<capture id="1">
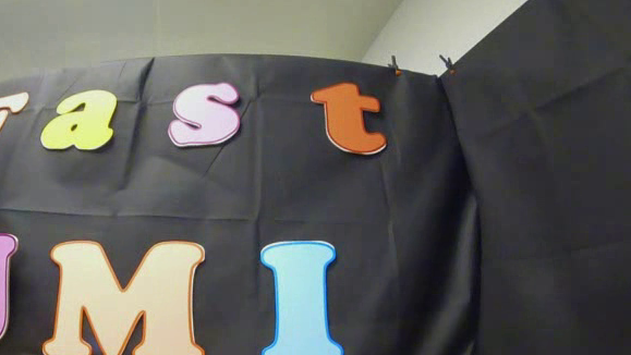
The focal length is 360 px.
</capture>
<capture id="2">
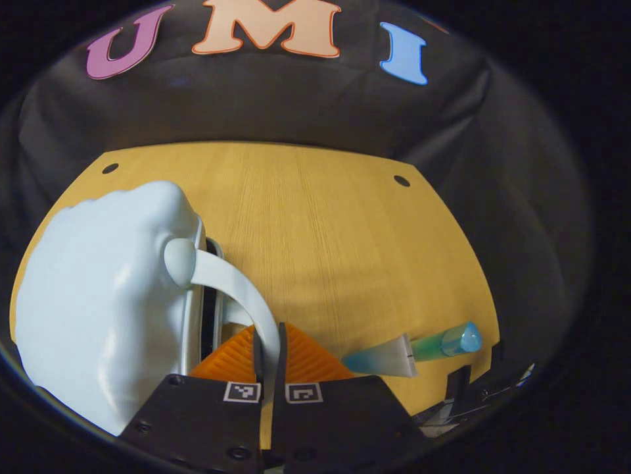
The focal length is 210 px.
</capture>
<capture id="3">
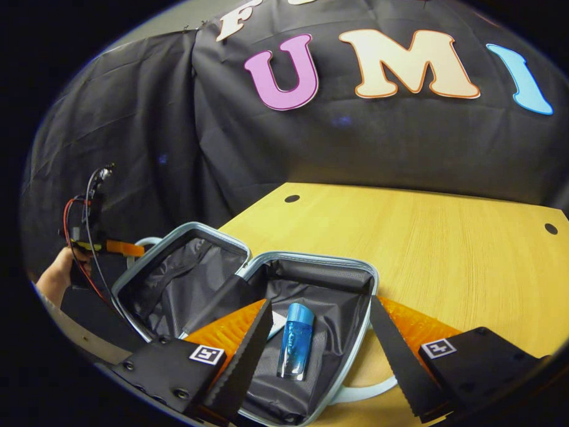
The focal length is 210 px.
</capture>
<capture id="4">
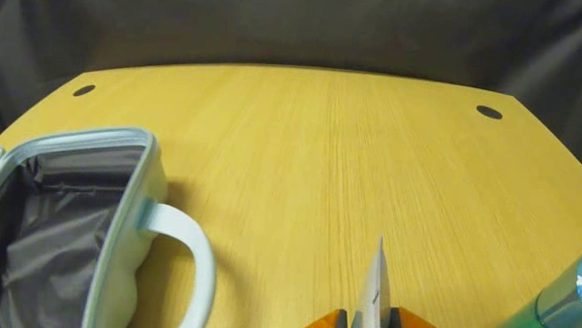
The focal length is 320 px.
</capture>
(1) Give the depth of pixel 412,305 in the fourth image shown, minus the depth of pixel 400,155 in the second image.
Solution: -0.431 meters.
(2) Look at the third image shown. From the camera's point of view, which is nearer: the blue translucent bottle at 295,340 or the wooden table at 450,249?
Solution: The blue translucent bottle.
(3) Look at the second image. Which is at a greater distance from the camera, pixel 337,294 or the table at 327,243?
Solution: The table at 327,243.
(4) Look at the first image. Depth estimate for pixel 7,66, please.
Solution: 1.898 meters.
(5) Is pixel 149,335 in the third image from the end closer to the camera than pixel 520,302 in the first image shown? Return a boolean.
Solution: True
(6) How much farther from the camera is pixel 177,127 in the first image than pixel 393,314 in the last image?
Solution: 0.773 meters.
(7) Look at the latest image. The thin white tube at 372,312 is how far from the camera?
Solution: 0.105 meters.
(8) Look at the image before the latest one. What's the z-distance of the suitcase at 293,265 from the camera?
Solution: 0.349 meters.
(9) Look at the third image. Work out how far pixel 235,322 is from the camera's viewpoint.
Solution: 0.109 meters.
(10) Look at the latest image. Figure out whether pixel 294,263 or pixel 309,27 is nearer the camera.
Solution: Pixel 294,263.
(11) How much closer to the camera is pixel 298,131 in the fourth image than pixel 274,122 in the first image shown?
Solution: 0.535 meters.
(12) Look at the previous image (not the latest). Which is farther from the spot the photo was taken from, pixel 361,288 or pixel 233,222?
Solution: Pixel 233,222.
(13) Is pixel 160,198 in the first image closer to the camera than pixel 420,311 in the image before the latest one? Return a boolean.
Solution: False
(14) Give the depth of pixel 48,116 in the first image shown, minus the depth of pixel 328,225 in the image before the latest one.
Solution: 0.305 meters.
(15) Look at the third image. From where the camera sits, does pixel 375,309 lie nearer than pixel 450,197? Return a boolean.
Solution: True
